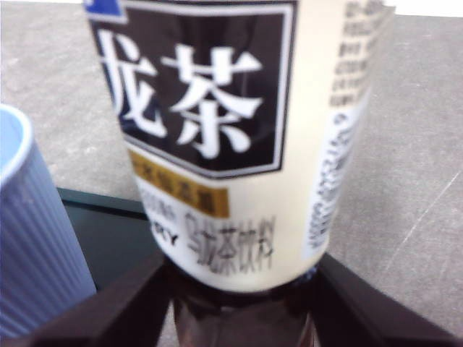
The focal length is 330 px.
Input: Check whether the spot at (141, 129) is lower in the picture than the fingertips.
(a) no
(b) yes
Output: (a) no
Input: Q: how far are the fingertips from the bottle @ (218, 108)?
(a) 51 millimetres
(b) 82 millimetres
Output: (b) 82 millimetres
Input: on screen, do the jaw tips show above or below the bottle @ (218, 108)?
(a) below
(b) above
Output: (a) below
